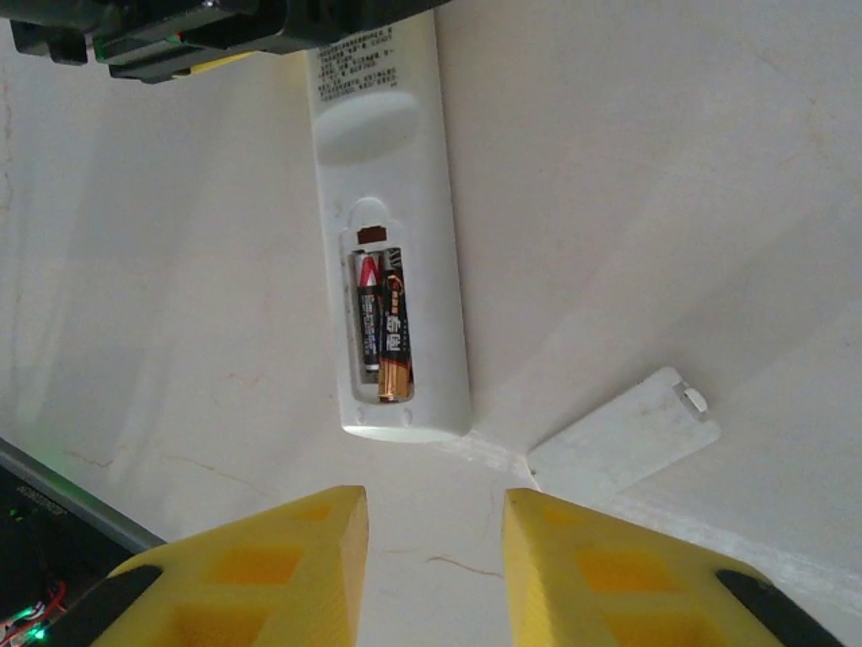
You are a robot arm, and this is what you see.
the battery seen at (393,383) fingertip range	9 cm
